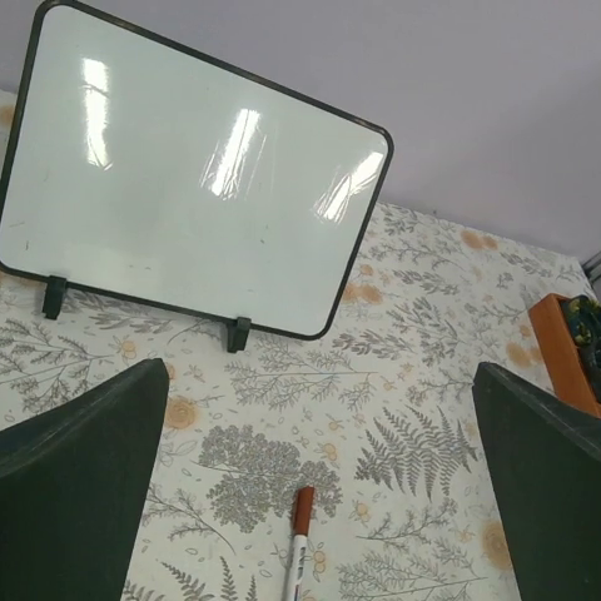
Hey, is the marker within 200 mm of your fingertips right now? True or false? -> false
